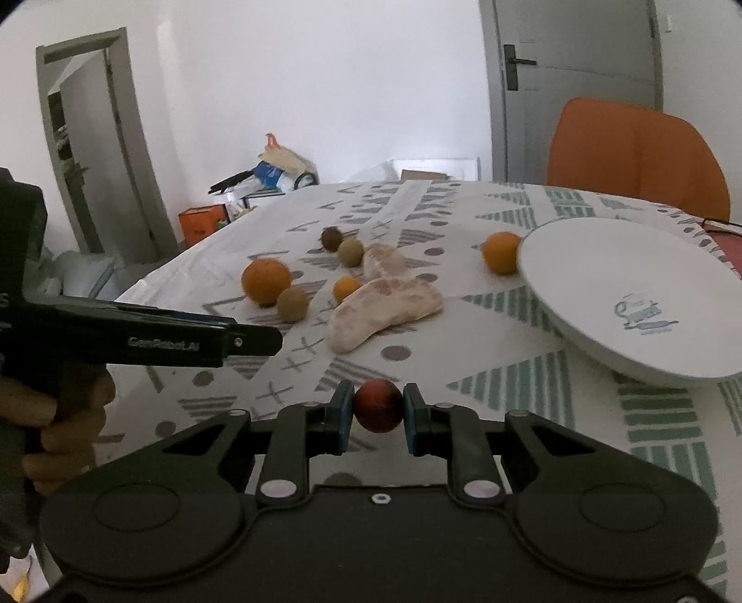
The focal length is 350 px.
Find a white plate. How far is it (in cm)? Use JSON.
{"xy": [648, 302], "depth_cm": 21.8}
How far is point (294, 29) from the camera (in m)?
1.45
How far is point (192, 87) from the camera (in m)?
1.83
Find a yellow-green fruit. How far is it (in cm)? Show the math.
Location: (292, 304)
Opposite edges: (287, 288), (298, 320)
Size in pixels = sqrt((298 - 287)^2 + (320 - 288)^2) = 34 px
True size: about 2.7 cm
Distance = focal length * true size / size in pixels = 350 * 2.7 / 34 = 27.8 cm
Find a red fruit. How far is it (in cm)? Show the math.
Location: (377, 402)
Opposite edges: (378, 379), (378, 433)
Size in pixels = 433 - 379 = 54 px
True size: about 2.0 cm
Distance = focal length * true size / size in pixels = 350 * 2.0 / 54 = 13.0 cm
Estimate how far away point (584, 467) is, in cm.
5.7
